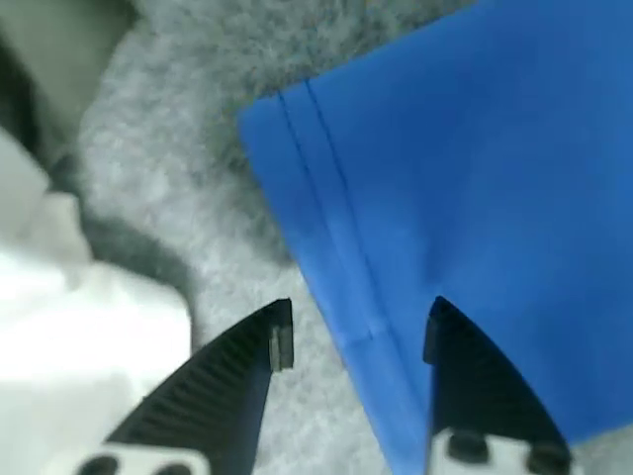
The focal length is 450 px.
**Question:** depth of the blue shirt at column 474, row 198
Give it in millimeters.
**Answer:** About 126 millimeters.

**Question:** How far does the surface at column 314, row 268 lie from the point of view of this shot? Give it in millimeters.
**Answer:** About 132 millimeters.

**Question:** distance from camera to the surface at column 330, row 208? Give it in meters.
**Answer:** About 0.124 meters.

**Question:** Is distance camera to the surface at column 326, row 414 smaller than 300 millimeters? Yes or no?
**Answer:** Yes.

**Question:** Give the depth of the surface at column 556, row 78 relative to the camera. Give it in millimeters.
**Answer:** About 113 millimeters.

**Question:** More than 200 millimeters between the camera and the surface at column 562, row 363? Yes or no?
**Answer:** No.

